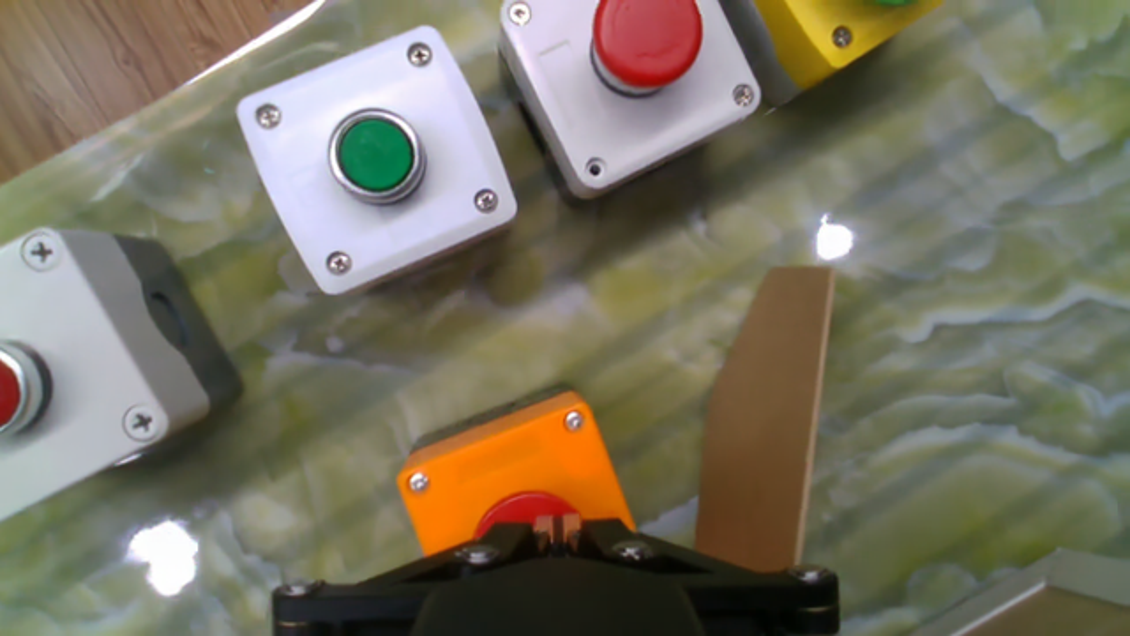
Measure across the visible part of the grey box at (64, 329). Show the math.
True size ≈ 7.5 cm
Endpoints: (21, 237), (125, 460)
Apparent size = √((125 - 21)² + (460 - 237)²) = 246 px
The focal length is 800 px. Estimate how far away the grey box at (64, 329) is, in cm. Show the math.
Distance = focal length · true size / apparent size = 800 · 7.5 / 246 = 24.4 cm
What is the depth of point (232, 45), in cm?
115.4
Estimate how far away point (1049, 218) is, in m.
0.363
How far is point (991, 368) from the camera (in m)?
0.362
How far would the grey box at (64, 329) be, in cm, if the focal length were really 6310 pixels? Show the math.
Distance = focal length · true size / apparent size = 6310 · 7.5 / 246 = 192.4 cm
